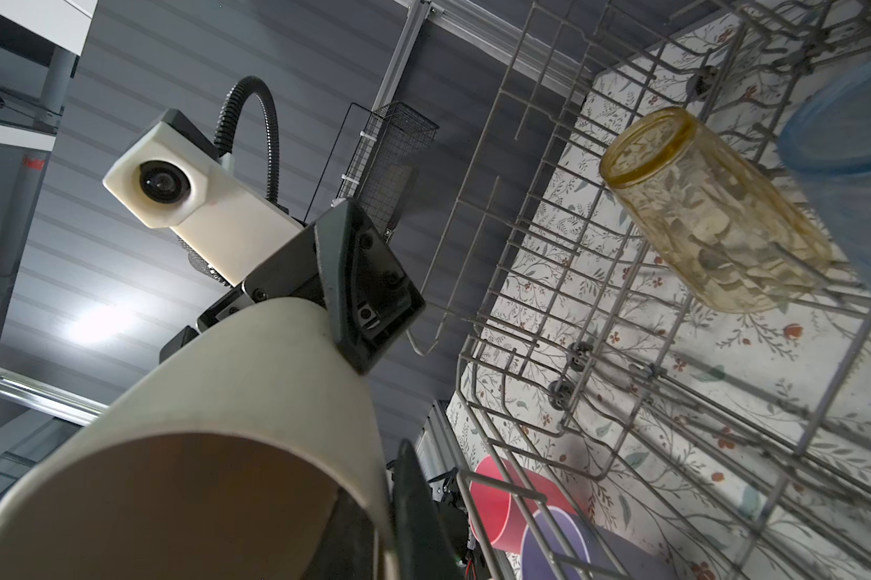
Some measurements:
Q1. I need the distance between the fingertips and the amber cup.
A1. Roughly 26.0 cm.

